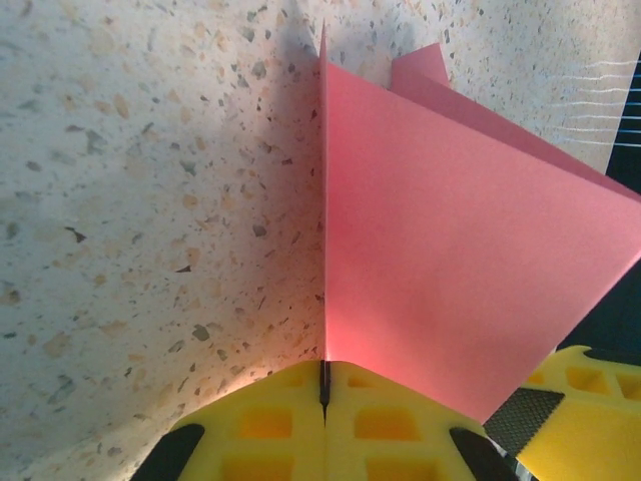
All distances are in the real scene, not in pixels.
measured distance the spot at pixel <262, 142> to the spot at pixel <447, 121>:
39 millimeters
measured distance the spot at pixel <568, 306> to the spot at pixel <289, 423>:
61 millimeters
measured distance the spot at pixel <211, 57> to the spot at pixel <378, 379>:
71 millimeters
lens-to-spot at pixel <289, 423> distance:
70 millimeters
distance camera to the spot at pixel <568, 306>:
80 millimeters
distance camera to the spot at pixel <211, 57>:
73 millimeters
measured depth of the spot at pixel <518, 334>:
87 millimeters
